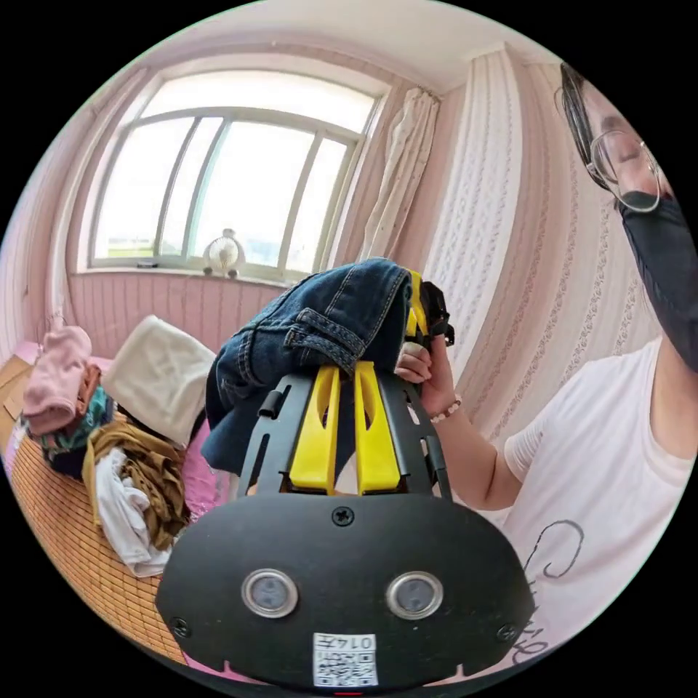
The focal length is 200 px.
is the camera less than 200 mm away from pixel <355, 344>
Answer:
yes
